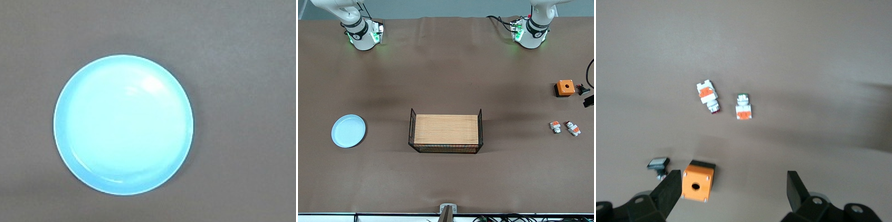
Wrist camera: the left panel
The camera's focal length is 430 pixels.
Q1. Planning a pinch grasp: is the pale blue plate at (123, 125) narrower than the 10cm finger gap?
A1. Nope.

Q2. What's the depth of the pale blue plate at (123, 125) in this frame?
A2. Depth: 58.8cm.

